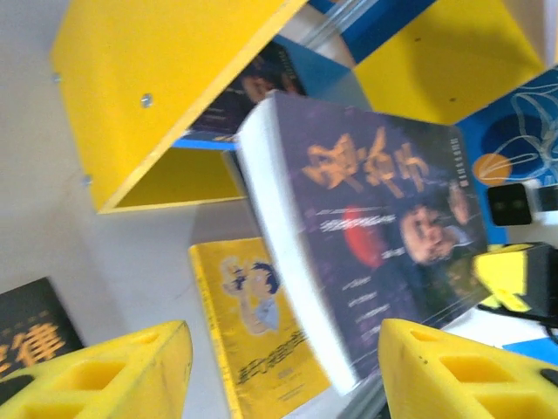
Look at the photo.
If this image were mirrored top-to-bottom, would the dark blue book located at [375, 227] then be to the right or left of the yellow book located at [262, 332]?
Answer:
right
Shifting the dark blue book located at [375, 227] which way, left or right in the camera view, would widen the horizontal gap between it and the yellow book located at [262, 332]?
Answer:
right
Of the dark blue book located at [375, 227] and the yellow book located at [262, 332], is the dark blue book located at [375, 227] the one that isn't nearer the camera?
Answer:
no
